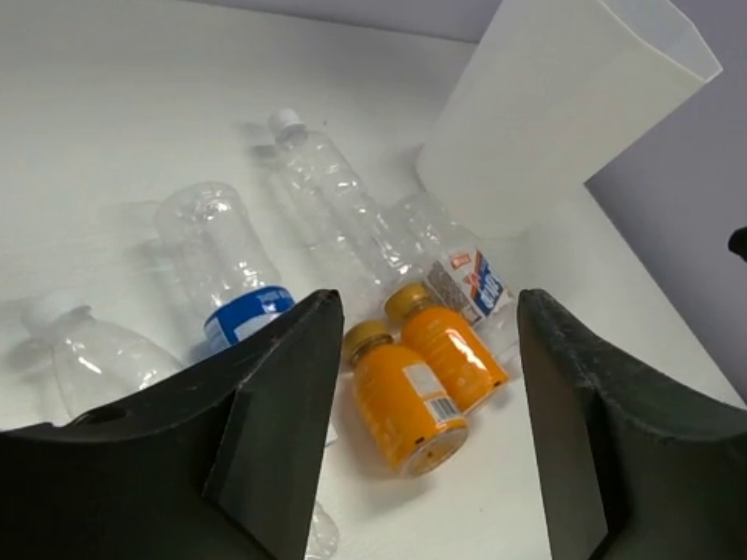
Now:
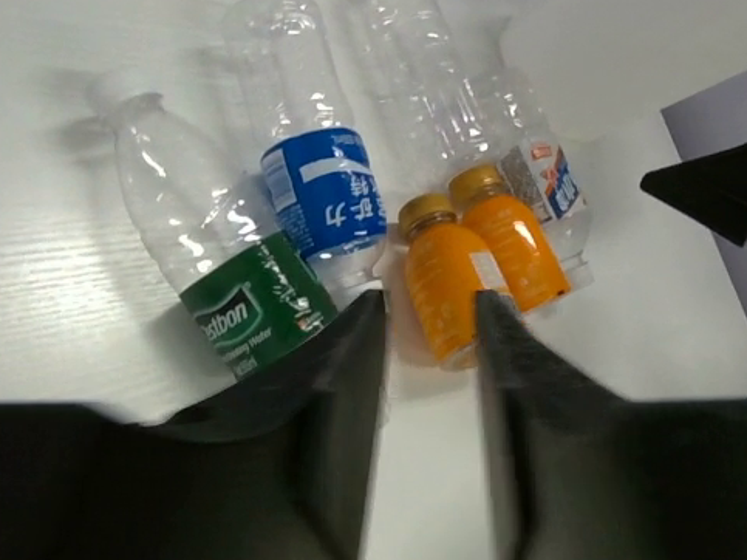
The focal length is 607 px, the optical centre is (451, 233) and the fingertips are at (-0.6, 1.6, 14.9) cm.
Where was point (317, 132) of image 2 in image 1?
[246, 295]
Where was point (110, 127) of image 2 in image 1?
[47, 344]
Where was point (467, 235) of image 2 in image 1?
[401, 352]
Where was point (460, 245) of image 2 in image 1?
[393, 362]
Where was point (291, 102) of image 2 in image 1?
[221, 274]
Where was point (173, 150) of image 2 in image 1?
[108, 350]
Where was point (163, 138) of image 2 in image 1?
[96, 342]
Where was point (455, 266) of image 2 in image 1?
[391, 383]
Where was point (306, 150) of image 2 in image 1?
[238, 313]
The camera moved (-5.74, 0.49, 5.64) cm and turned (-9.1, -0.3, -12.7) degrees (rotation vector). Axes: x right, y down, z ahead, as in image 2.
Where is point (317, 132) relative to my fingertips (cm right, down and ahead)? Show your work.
Match in image 1: (246, 295)
Lens distortion: small
Without the rotation = (246, 295) rotated by (9.1, 0.3, 12.7) degrees = (251, 153)
Disparity in x = 251 − 317 = -66 px
Pixels from centre = 251 − 451 = -200 px
Depth = (focal length × move right − pixels from centre × move ahead) / disparity = (607 × (-5.74) − (-200) × 5.64) / (-66) = (-3484.18 − (-1128)) / (-66) = -2356.18 / (-66) = 35.7 cm
Right of the camera = (x − centre x) × depth / focal length = (317 − 451) × 35.7 / 607 = -7.9 cm
Down from the camera = (y − centre y) × depth / focal length = (132 − 233) × 35.7 / 607 = -5.9 cm
From the fingertips = (right, down, depth) − fingertips = (-7.9, -5.9, 35.7) − (-0.6, 1.6, 14.9) = (-7.3, -7.5, 20.8) cm
Between the fingers? no
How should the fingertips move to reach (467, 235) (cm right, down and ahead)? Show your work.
Match in image 1: (401, 352)
Lens distortion: small
Without the rotation = (401, 352) rotated by (9.1, 0.3, 12.7) degrees = (391, 242)
Disparity in x = 391 − 467 = -76 px
Pixels from centre = 391 − 451 = -60 px
Depth = (focal length × move right − pixels from centre × move ahead) / disparity = (607 × (-5.74) − (-60) × 5.64) / (-76) = (-3484.18 − (-338.4)) / (-76) = -3145.78 / (-76) = 41.4 cm
Right of the camera = (x − centre x) × depth / focal length = (467 − 451) × 41.4 / 607 = 1.1 cm
Down from the camera = (y − centre y) × depth / focal length = (235 − 233) × 41.4 / 607 = 0.1 cm
From the fingertips = (right, down, depth) − fingertips = (1.1, 0.1, 41.4) − (-0.6, 1.6, 14.9) = (1.7, -1.5, 26.5) cm
Between the fingers? no
